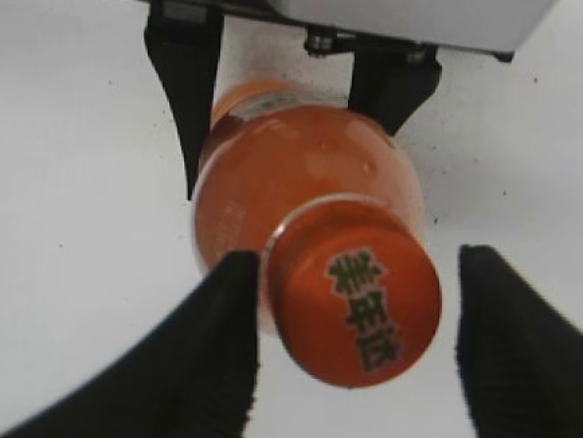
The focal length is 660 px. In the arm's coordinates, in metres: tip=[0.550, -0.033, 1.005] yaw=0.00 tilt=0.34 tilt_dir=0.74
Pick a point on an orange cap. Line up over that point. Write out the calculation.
Orange cap: at (353, 293)
Going straight down, the gripper lands at: (363, 301)
Gap right in the picture ~ -0.004 m
Gap up in the picture ~ 0.005 m
Picture right, in the arm's axes = (cos(yaw), sin(yaw)) = (cos(0.00), sin(0.00)) = (1.000, 0.000)
Picture up, in the arm's axes = (-sin(yaw), cos(yaw)) = (0.000, 1.000)
Move = gap right * picture right + gap up * picture up = -0.004 * (1.000, 0.000) + 0.005 * (0.000, 1.000) = (-0.004, 0.005) m
Goal = tip + move = (0.550, -0.033) + (-0.004, 0.005) = (0.546, -0.028) m
Length of the move = sqrt((-0.004)**2 + 0.005**2) = 0.006 m
Lined up to begin with (within 0.02 m)? 0.006 < 0.02, so yes
